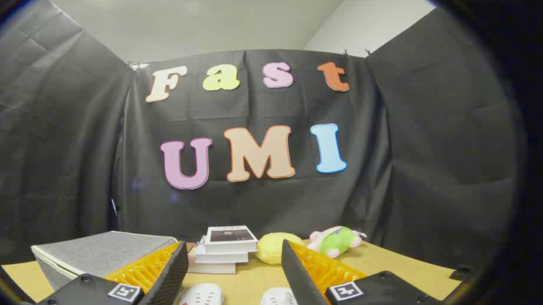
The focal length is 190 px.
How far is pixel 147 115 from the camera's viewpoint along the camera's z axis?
1053mm

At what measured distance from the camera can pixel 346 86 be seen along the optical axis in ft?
4.00

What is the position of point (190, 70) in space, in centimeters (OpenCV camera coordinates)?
(-53.5, -68.1, 117.3)

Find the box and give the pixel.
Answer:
(102, 256)

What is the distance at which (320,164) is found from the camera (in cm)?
103.9

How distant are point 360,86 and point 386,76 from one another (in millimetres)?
249

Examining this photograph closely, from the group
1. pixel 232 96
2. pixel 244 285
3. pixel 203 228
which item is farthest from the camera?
pixel 232 96

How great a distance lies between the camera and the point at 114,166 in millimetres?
921

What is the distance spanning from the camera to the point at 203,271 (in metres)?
0.42

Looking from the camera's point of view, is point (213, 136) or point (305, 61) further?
point (305, 61)

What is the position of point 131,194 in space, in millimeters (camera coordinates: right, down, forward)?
(-815, 270, 901)

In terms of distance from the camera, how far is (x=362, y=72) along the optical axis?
4.140ft

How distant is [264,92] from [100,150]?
110.3 cm

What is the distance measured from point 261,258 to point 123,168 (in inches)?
38.80

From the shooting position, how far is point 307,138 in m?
1.08

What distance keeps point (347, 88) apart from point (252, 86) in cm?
65.8

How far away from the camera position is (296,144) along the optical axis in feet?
3.51

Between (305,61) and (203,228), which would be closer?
(203,228)
